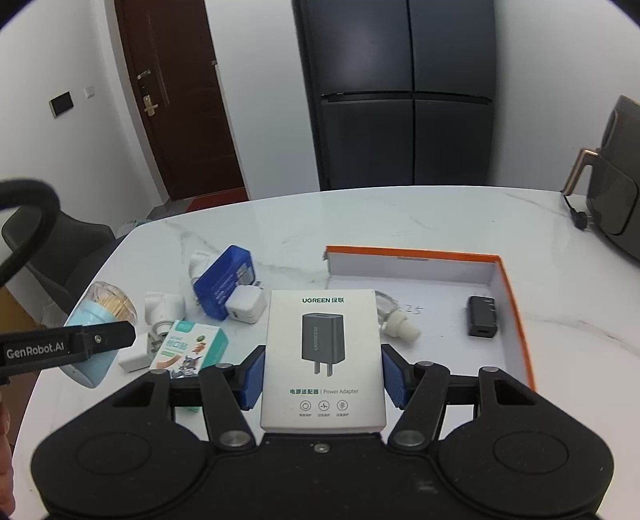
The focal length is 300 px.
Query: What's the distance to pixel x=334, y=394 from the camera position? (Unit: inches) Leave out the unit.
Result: 4.6
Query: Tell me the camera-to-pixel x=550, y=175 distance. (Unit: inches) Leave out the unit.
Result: 33.3
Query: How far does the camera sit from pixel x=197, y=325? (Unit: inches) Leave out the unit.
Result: 13.1
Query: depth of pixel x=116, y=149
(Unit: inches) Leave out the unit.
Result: 65.8
